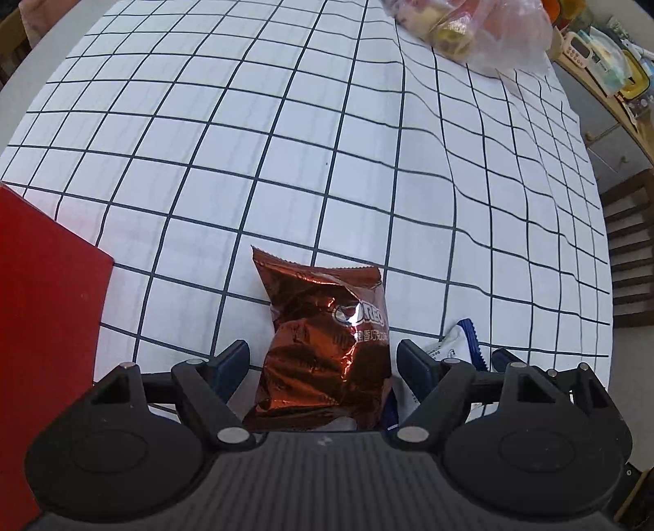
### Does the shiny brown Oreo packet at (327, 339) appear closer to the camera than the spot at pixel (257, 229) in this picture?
yes

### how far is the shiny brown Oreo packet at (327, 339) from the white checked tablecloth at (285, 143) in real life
14.1cm

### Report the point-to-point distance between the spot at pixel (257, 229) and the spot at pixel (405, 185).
10.9cm

